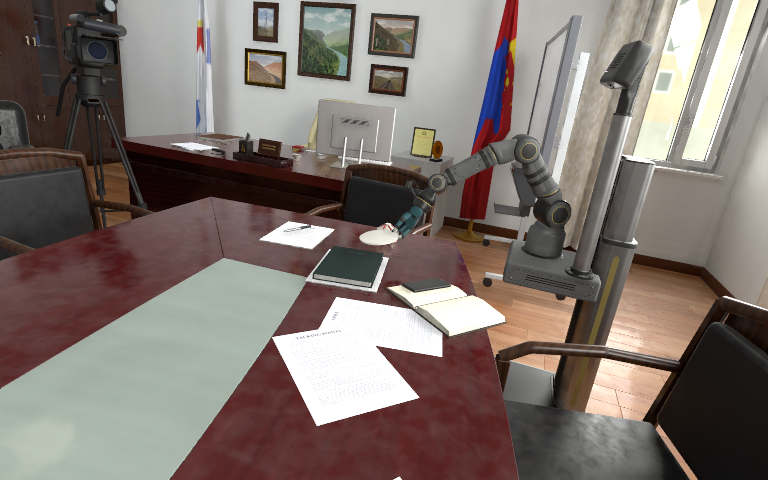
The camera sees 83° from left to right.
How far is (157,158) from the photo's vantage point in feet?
10.892

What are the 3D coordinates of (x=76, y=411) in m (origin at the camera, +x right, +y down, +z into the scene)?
(-0.506, 0.282, 0.720)

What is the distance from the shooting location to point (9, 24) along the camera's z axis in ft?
14.718

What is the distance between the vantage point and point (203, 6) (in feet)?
15.808

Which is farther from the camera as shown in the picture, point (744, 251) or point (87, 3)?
point (87, 3)

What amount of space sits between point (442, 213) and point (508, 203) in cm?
69.3

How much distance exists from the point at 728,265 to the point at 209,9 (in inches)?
233.56

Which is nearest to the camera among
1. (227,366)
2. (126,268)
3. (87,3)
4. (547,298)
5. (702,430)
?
(227,366)

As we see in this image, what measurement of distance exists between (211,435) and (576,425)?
3.311 ft

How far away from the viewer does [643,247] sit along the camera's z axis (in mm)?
4262

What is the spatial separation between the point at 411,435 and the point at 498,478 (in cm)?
15.3

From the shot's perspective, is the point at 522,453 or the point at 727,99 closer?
the point at 522,453

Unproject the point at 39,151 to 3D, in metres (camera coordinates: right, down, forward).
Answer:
(-1.479, -0.380, 1.876)

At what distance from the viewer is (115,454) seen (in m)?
0.649

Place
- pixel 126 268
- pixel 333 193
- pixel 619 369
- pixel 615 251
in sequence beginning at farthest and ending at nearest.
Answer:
pixel 333 193 → pixel 619 369 → pixel 615 251 → pixel 126 268

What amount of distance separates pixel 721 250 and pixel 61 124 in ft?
23.224

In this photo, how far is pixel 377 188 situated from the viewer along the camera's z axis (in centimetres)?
245.4

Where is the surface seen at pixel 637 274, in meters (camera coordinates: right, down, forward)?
(2.329, 0.317, 4.016)

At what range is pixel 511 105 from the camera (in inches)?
159.08

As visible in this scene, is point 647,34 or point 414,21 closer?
point 647,34

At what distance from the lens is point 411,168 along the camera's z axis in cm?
354.7

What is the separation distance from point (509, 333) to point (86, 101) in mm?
2837

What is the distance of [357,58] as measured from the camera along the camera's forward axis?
185.43 inches
